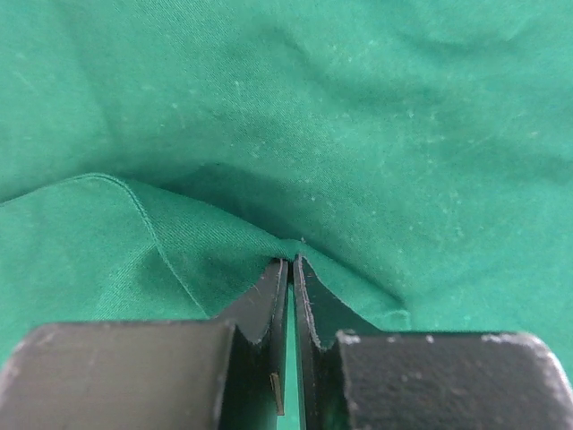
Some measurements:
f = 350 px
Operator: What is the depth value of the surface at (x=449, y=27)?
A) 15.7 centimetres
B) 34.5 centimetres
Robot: A
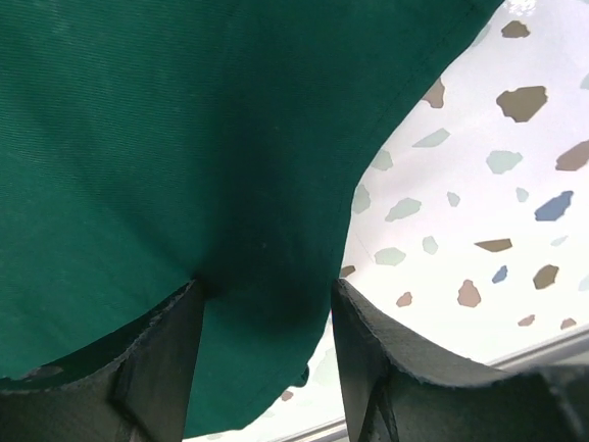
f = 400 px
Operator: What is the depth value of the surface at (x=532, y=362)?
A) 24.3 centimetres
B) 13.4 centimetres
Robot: A
